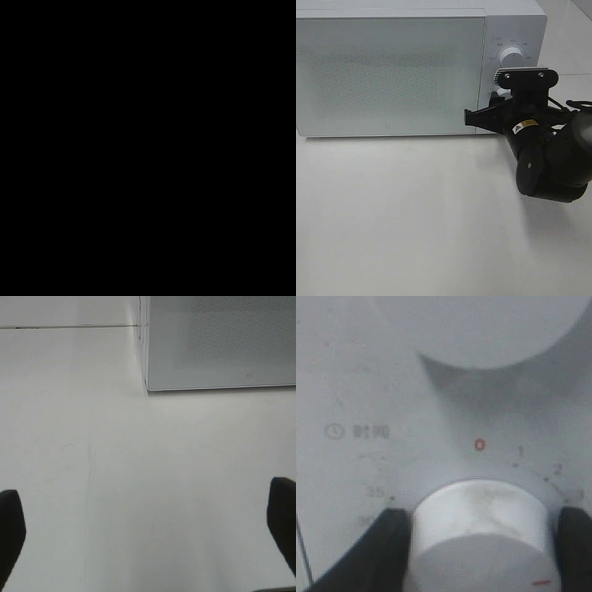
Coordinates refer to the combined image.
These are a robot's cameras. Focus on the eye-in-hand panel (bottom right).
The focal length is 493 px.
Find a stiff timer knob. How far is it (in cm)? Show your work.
Pixel: (475, 558)
Endpoints: (410, 551), (556, 569)
Apparent span = √((556 − 410)² + (569 − 551)²) = 147 px
Physical span ≈ 3.2 cm
Distance from the camera = focal length × physical span / apparent span = 493 × 3.2 / 147 = 10.7 cm
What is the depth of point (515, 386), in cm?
10.4
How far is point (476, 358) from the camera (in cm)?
8.3
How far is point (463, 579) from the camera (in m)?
0.11
